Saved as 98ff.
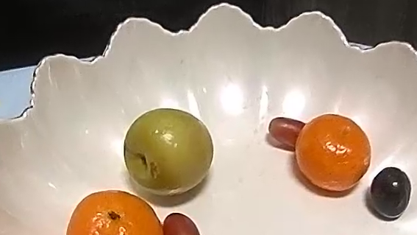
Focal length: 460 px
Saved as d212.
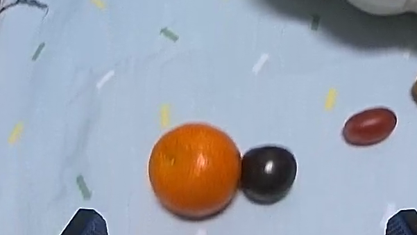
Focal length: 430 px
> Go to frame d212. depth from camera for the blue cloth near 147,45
0.273 metres
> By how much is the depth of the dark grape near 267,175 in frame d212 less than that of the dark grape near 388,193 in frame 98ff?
0.036 metres
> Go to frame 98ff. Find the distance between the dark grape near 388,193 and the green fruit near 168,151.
0.122 metres
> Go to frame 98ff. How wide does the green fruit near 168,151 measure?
0.048 metres
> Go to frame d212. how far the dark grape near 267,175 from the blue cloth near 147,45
0.126 metres
